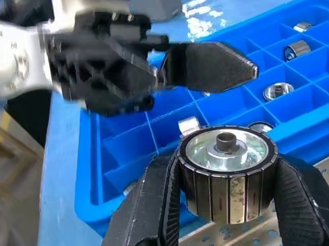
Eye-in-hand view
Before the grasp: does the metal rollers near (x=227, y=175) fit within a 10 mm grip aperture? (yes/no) no
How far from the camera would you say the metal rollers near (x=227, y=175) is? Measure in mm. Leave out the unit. 80
